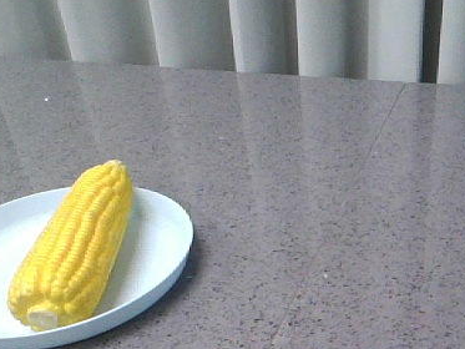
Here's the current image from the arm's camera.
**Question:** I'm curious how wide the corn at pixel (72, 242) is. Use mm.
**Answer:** roughly 53mm

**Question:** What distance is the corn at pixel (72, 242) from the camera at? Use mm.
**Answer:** roughly 391mm

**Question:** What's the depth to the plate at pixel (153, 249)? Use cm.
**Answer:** roughly 45.1cm

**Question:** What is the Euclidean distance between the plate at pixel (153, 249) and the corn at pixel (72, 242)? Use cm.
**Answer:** roughly 6.9cm

